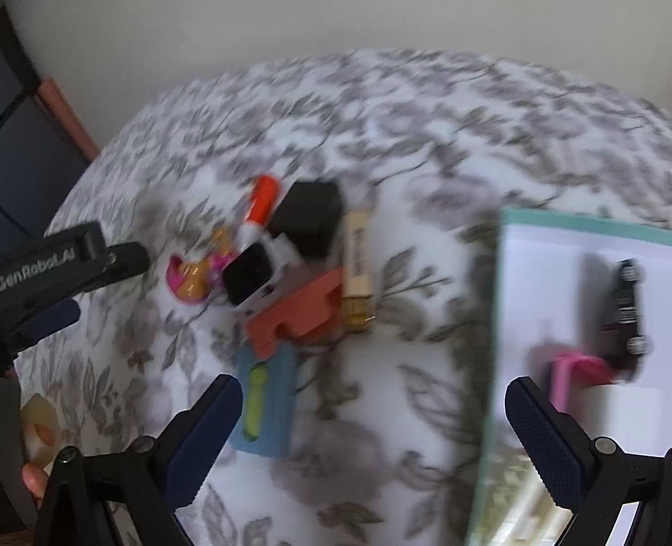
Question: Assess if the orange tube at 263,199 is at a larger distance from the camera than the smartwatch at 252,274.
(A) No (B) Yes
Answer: B

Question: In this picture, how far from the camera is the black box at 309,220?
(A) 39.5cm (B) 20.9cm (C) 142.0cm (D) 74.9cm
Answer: B

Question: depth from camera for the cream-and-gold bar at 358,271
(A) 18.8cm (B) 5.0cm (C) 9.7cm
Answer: A

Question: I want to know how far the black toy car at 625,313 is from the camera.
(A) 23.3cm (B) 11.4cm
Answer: B

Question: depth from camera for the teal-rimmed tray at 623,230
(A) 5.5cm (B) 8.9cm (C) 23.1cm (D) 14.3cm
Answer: D

